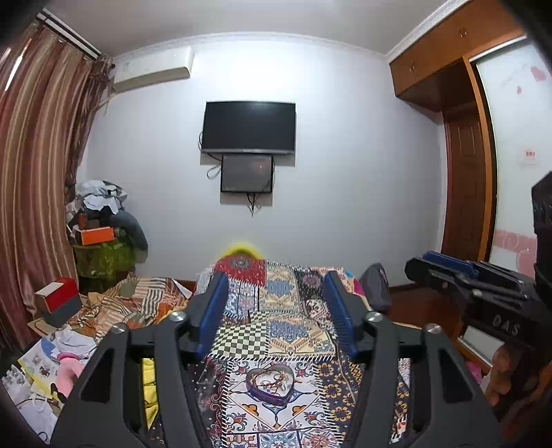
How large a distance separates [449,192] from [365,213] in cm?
106.0

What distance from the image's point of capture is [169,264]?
1.636 meters

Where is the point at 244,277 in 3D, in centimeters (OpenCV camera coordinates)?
(-14.1, 24.4, 89.8)

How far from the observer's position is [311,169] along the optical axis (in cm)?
162.8

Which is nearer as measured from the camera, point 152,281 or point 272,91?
point 152,281

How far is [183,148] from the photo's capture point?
1519 mm

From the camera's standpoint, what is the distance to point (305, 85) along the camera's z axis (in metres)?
1.528

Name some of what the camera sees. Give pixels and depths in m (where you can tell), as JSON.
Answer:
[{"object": "television", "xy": [249, 126], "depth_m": 1.481}, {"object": "yellow blanket", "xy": [149, 393]}, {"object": "purple heart-shaped tin", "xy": [270, 383], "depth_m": 0.328}, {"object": "wooden door", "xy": [462, 193]}, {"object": "curtain", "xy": [35, 193]}, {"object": "piled green cabinet", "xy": [104, 252], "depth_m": 1.125}]

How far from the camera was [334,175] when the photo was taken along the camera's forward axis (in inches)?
64.96

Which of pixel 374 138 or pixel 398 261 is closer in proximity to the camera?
pixel 374 138

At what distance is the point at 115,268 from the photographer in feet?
3.987

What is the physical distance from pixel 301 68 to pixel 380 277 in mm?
1941

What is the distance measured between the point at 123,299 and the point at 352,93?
89.61 inches

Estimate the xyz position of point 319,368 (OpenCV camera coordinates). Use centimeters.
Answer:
(10.0, 34.1, 40.0)

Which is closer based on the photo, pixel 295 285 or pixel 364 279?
pixel 295 285

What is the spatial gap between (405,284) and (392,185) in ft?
3.468

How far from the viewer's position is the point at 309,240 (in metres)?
1.712

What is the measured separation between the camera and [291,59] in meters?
1.484
